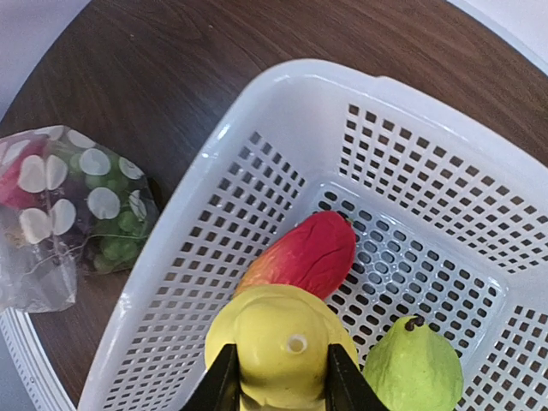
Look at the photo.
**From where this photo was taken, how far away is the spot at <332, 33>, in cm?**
26.2

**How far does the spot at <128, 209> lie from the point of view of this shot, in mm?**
230

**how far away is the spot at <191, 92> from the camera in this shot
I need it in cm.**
29.0

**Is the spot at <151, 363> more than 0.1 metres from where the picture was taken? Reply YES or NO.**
YES

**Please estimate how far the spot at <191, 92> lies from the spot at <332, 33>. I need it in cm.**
16.2

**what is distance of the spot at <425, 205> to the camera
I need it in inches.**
7.2

